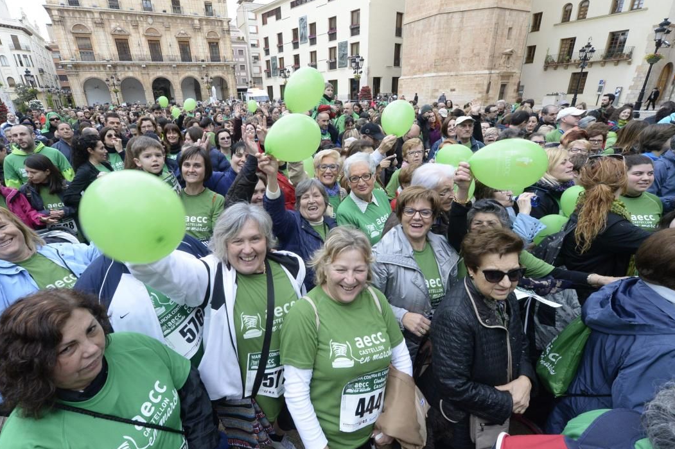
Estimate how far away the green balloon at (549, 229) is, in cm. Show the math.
Endpoints: (533, 239), (568, 218)
Actual size ≈ 33.7 cm
Size in the image = √((568 − 533)² + (239 − 218)²) = 41 px
Focal length ≈ 320 px
Distance from the camera = focal length × actual size ÷ size in the image = 320 × 33.7 ÷ 41 = 263.0 cm
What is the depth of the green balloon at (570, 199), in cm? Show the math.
Endpoints: (577, 184), (561, 214)
Actual size ≈ 29.2 cm
Size in the image = √((577 − 561)² + (214 − 184)²) = 34 px
Distance from the camera = focal length × actual size ÷ size in the image = 320 × 29.2 ÷ 34 = 274.8 cm
